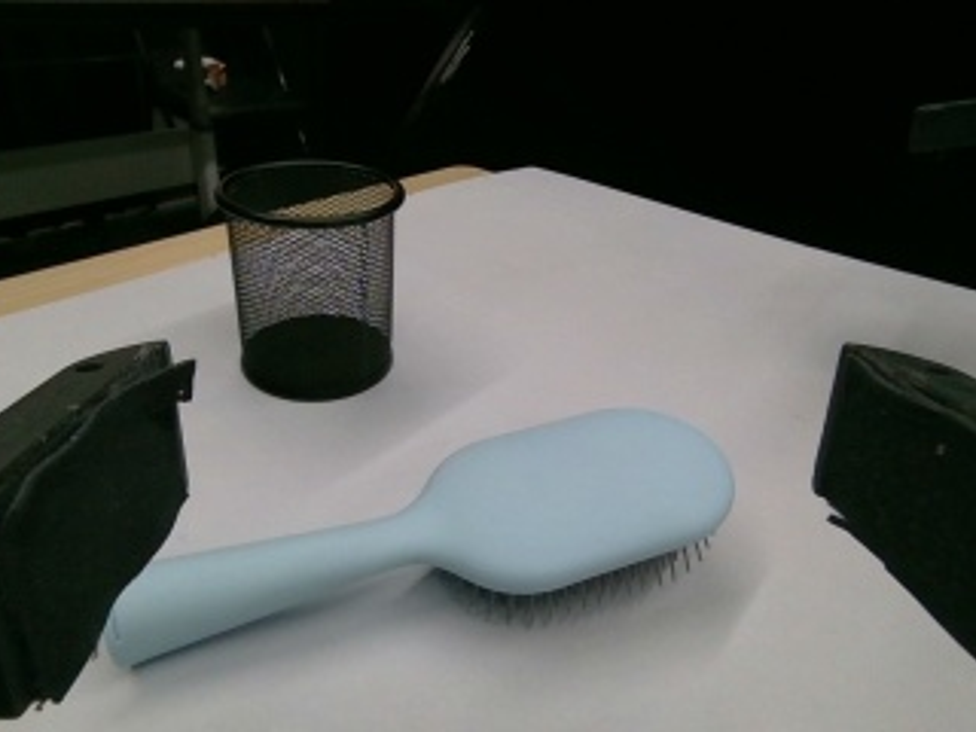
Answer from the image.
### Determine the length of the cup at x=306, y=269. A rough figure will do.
13 cm.

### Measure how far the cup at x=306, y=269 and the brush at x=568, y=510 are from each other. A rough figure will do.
16 cm.

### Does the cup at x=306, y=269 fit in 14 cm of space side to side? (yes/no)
Yes.

